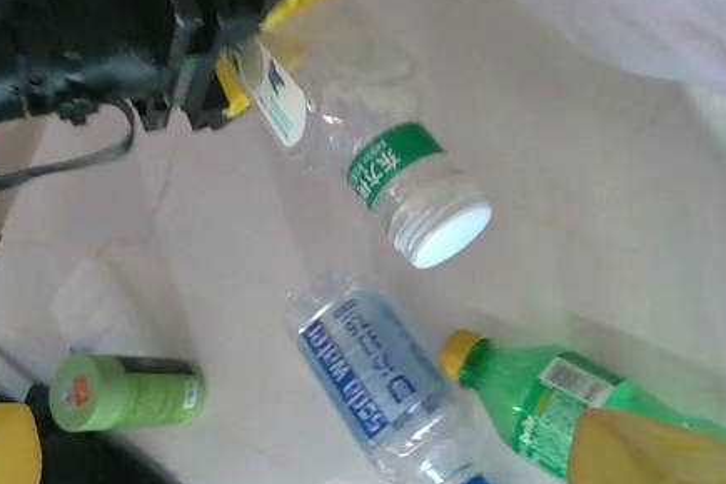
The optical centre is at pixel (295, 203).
> How would the fingertips need to move, in meters along the camera axes x right, y down, z forward, to reach the blue label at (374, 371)? Give x, y, z.
(0.044, 0.062, 0.278)
> in camera coordinates (x right, y down, z forward), what is the position of the green bottle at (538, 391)? use meters.
(0.121, 0.094, 0.326)
